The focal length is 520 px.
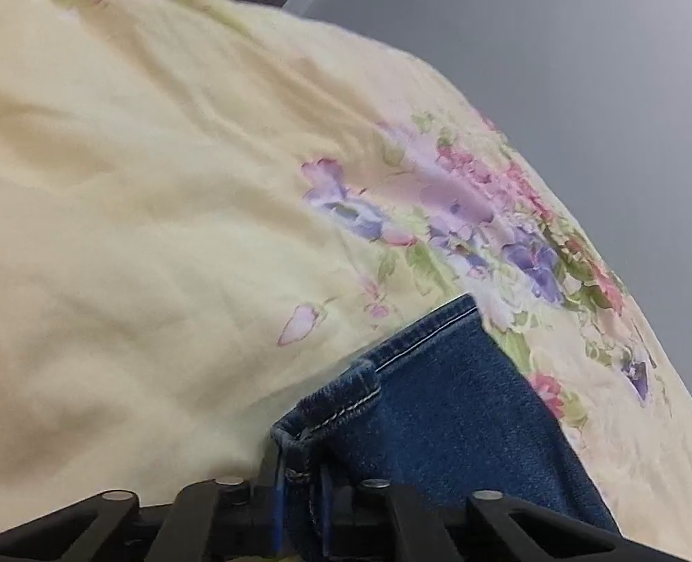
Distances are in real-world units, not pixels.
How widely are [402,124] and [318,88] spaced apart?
0.12 metres

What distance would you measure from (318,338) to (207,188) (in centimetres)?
8.0

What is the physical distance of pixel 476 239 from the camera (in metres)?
0.40

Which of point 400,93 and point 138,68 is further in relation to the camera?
point 400,93

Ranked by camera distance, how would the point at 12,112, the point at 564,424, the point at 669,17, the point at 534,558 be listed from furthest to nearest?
1. the point at 669,17
2. the point at 564,424
3. the point at 12,112
4. the point at 534,558

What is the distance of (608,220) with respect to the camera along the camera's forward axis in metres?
1.69

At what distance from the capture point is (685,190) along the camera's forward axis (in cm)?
151.2

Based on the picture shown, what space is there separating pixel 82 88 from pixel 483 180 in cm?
40.3

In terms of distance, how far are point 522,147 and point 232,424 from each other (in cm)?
194.5

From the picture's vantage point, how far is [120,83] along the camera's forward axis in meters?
0.21

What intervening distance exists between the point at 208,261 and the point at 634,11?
203.1 cm

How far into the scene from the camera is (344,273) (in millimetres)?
253

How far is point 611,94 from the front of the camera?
64.46 inches

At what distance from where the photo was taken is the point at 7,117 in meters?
0.15

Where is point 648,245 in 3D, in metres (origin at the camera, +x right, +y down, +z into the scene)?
(1.073, -0.152, 1.607)

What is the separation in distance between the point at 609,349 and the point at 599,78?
5.242ft

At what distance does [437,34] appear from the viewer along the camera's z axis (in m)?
2.03

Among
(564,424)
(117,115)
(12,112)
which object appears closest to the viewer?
(12,112)

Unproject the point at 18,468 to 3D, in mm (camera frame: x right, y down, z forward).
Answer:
(-79, 44, 101)

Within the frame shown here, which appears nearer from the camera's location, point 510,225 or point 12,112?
point 12,112

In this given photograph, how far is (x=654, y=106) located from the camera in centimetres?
154.1

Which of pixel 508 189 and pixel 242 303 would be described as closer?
pixel 242 303

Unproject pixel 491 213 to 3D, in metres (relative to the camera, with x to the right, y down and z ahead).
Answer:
(0.123, -0.059, 0.426)
